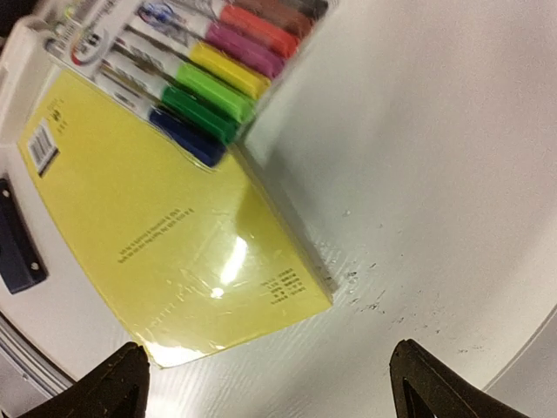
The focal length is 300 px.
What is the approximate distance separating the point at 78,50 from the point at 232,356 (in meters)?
0.221

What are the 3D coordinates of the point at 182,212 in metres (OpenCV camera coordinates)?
(-0.048, 0.001, 0.154)

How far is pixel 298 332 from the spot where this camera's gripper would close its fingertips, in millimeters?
91

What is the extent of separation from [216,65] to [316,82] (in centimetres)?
4.9

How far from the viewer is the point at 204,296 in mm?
166

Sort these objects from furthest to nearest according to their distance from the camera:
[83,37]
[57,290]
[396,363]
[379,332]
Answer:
[57,290] → [379,332] → [83,37] → [396,363]

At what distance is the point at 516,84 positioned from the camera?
114mm

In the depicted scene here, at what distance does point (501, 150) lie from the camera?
12.6cm

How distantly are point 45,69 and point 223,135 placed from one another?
171 millimetres

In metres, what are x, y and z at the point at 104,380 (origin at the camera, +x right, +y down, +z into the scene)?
(-0.045, 0.046, 0.063)

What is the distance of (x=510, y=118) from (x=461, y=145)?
0.116 ft

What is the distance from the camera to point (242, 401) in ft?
0.694

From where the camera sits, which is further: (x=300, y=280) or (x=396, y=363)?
(x=300, y=280)

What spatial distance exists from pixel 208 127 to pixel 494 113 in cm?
14.5

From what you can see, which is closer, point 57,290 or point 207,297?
point 207,297

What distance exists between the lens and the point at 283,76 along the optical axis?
0.139 meters

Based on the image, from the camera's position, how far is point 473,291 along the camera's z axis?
14.9 centimetres

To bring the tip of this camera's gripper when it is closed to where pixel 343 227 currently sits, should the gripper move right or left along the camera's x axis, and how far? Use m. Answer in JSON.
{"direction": "right", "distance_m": 0.035}

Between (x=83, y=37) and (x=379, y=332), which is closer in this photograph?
(x=83, y=37)

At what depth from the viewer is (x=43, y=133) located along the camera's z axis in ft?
0.535

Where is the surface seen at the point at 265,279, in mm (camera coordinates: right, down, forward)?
(-4, 37, 157)

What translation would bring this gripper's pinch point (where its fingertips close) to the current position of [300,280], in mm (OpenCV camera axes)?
(13, -14, 60)

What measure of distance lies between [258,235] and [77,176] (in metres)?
0.124

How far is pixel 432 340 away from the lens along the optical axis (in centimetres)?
16.3

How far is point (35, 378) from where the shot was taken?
0.283 metres

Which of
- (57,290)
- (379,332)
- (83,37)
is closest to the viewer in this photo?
(83,37)

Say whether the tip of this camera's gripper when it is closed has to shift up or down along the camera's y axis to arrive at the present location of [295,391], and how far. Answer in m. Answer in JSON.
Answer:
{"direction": "down", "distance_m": 0.085}
